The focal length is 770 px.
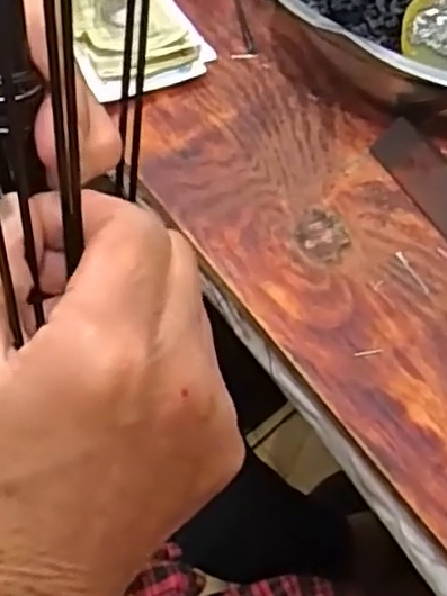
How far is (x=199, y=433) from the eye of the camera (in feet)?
0.679

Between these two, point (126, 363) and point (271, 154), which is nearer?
point (126, 363)

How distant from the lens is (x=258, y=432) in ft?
3.771

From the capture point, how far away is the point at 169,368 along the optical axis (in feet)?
0.646

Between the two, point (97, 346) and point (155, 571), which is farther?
point (155, 571)

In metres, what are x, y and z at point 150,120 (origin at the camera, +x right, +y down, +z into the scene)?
(-0.043, -0.105, 0.451)

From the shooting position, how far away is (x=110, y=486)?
19.4 cm

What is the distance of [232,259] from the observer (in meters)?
0.402

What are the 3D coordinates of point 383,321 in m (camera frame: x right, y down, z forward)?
(0.079, 0.011, 0.386)

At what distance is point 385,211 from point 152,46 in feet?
0.567

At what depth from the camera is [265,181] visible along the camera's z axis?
42.7 cm

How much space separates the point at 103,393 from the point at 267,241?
236 mm

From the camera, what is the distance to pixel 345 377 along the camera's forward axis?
37.2cm

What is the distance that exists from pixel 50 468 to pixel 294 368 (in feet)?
0.675

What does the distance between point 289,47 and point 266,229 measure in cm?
14.2

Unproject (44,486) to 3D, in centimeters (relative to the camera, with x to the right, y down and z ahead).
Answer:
(-4.2, 4.4, 18.7)

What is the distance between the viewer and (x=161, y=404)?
0.195 metres

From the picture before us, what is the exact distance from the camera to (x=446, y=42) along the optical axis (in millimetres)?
435

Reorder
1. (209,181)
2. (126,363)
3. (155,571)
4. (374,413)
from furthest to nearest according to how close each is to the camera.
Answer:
(155,571) > (209,181) > (374,413) > (126,363)

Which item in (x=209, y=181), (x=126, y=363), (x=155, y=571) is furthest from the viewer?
(x=155, y=571)

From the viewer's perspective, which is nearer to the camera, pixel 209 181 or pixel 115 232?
pixel 115 232

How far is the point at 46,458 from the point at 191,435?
39 mm

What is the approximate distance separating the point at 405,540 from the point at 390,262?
0.134 metres
